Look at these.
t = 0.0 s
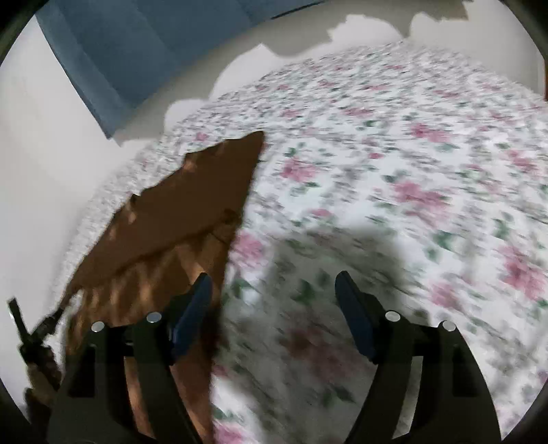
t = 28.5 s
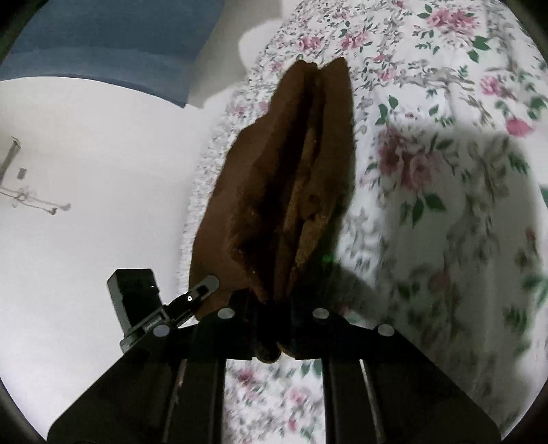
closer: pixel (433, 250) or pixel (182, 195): Pixel (433, 250).
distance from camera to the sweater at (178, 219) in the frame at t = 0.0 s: 0.26 metres.
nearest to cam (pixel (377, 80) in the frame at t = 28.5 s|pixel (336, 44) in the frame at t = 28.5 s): Pixel (377, 80) in the frame at t = 28.5 s.
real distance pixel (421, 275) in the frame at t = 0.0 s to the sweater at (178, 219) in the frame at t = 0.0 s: 0.27 metres.
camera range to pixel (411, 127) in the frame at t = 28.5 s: 0.09 metres.
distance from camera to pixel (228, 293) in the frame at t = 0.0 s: 0.16 metres.
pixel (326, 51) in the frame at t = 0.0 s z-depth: 0.51 metres.
